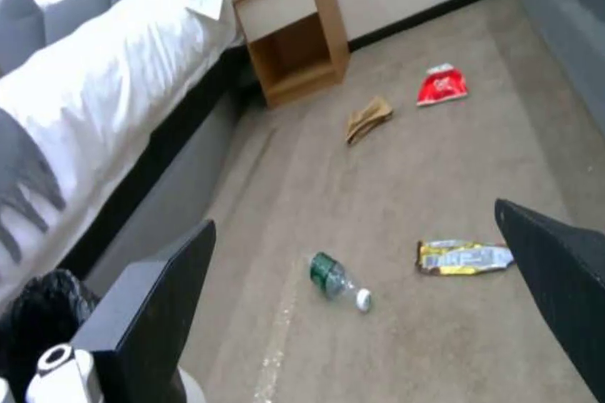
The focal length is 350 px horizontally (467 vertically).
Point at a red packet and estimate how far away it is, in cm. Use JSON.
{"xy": [443, 85], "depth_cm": 117.5}
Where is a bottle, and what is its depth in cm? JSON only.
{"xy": [327, 272], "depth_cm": 76.1}
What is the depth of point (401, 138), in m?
1.13
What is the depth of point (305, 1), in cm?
153.0
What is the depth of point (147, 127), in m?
1.09
